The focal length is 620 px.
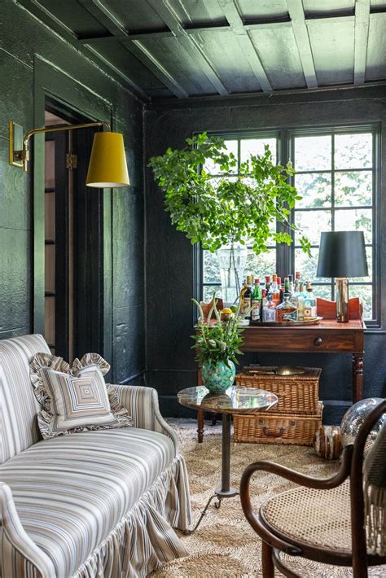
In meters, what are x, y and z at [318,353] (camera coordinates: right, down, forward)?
(1.00, 0.52, 4.96)

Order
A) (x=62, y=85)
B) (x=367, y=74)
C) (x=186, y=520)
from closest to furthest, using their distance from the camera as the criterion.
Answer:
(x=186, y=520) < (x=62, y=85) < (x=367, y=74)

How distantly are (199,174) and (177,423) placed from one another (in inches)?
80.4

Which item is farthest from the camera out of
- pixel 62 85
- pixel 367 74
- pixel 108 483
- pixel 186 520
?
pixel 367 74

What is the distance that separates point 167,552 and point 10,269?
157 cm

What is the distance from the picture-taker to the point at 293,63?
14.3ft

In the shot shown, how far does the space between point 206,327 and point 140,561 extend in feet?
3.95

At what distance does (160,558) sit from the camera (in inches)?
103

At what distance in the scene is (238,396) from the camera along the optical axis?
10.4 feet

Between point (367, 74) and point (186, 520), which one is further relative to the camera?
point (367, 74)

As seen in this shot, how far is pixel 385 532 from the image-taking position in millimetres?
1551

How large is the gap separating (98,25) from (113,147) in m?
1.13

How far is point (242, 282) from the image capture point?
4.94m

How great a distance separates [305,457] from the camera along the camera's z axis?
4090 mm

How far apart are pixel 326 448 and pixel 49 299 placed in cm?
219

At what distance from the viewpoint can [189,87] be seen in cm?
488

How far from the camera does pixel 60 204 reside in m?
4.43

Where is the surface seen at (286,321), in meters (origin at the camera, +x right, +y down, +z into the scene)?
(0.68, 0.23, 4.52)

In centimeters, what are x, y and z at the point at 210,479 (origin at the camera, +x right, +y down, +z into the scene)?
(10, 111, 365)

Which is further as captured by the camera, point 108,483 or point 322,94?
point 322,94

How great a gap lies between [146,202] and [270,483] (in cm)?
263

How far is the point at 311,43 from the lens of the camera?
13.1ft
